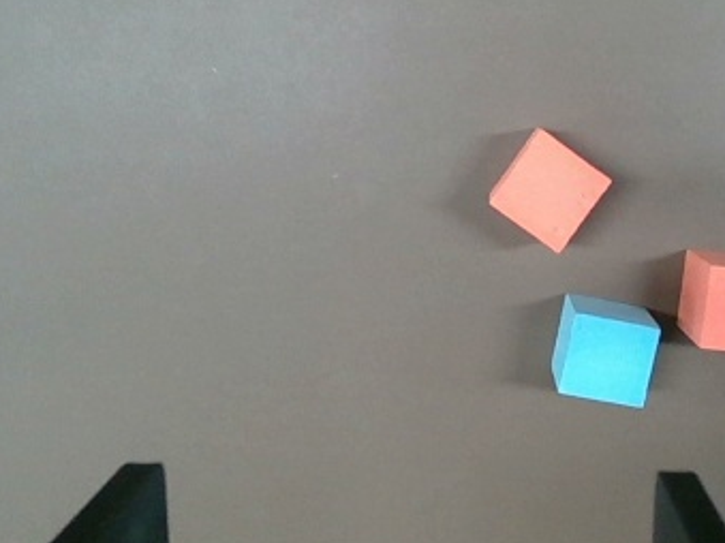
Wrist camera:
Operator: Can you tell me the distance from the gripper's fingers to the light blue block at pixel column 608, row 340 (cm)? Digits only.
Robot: 42.6
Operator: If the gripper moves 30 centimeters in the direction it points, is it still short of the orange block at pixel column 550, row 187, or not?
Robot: yes
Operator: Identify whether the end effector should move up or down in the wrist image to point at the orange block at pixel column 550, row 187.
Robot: up
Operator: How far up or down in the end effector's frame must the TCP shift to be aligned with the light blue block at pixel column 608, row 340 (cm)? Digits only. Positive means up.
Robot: -7.0
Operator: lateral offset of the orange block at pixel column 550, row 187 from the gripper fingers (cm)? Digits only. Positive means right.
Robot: 6.8
